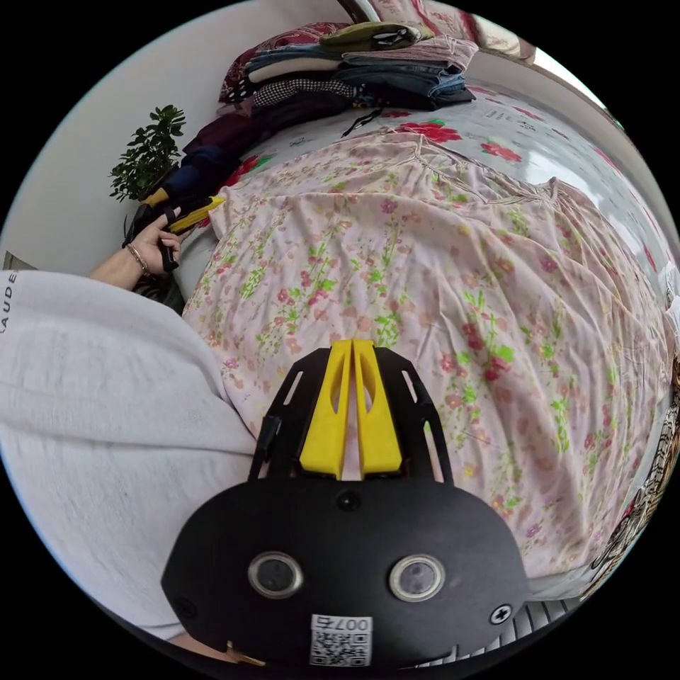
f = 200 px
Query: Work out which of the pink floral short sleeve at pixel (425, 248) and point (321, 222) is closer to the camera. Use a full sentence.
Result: Between the pink floral short sleeve at pixel (425, 248) and point (321, 222), the one closer to the camera is the pink floral short sleeve at pixel (425, 248).
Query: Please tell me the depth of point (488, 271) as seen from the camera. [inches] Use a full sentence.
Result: The distance between the lens and point (488, 271) is 8.2 in.
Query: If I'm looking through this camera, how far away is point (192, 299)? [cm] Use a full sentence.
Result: The z-distance from the camera to point (192, 299) is 36.8 cm.
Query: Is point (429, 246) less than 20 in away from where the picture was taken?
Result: yes
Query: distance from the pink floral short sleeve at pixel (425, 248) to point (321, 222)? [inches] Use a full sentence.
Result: Taking depth into account, the pink floral short sleeve at pixel (425, 248) and point (321, 222) are 7.5 in apart.
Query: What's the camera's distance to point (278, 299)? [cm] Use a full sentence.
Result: From the lens, point (278, 299) is about 30.4 cm away.
